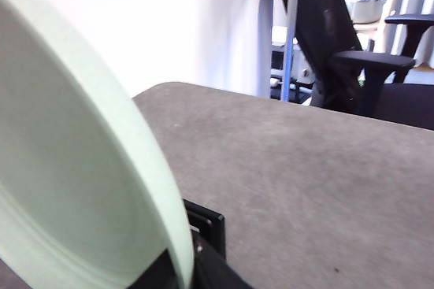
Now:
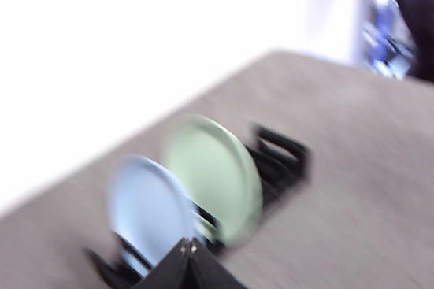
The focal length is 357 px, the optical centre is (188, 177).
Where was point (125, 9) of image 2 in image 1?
out of view
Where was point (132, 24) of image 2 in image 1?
out of view
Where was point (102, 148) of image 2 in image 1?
out of view
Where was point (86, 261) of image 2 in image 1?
out of view
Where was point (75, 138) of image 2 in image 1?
out of view
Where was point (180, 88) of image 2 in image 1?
hidden
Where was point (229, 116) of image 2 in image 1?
hidden
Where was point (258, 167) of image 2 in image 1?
hidden
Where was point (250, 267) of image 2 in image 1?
out of view
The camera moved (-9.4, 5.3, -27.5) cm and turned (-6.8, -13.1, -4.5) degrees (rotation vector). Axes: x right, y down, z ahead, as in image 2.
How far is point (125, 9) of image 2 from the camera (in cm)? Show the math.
In image 1: out of view, so can't triangulate
Depth ≈ 76.1 cm
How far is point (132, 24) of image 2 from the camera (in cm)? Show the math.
In image 1: out of view, so can't triangulate
Depth ≈ 78.5 cm
